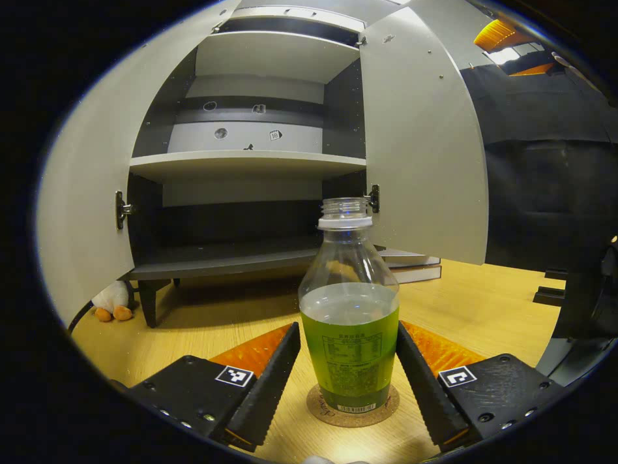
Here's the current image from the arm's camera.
Estimate depth: the bottle at x=350, y=309.
about 9.7cm
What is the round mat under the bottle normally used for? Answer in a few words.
Protecting a surface from drinks
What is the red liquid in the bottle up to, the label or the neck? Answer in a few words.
The liquid isn't red; it looks green.
What depth does the camera see the table at x=493, y=303 at?
about 27.9cm
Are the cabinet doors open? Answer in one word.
Yes
